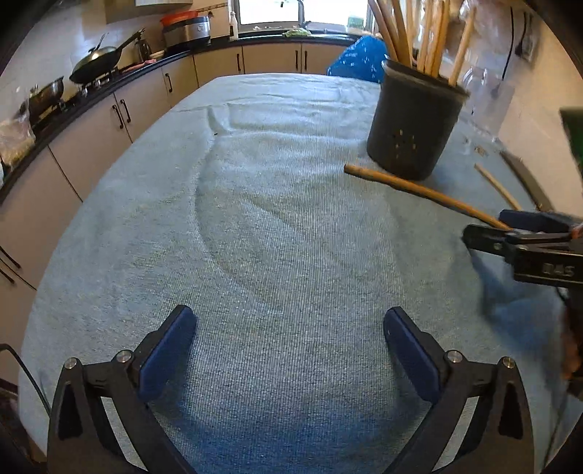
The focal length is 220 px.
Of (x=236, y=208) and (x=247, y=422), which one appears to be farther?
(x=236, y=208)

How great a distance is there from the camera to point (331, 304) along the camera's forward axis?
0.118 m

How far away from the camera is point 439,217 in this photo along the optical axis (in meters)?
0.156

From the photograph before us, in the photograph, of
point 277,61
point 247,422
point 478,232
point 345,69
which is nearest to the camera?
point 247,422

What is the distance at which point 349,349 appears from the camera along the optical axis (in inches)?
4.03

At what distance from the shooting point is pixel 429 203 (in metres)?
0.165

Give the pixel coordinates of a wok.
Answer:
[97,60]

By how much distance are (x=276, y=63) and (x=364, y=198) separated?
1.395 m

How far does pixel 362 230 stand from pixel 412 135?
96 mm

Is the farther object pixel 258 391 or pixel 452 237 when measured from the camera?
pixel 452 237

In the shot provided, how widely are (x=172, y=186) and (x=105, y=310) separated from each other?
118 millimetres

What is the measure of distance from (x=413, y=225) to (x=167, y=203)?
7.58 inches

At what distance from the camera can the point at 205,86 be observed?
362 millimetres

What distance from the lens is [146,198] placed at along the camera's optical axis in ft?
0.540

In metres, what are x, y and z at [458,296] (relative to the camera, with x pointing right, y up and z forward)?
(0.113, -0.036, 0.116)

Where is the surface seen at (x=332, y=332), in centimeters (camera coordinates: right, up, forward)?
(2.2, -4.6, 10.8)

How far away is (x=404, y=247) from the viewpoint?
13.9cm

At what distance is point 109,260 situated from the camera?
0.128 m
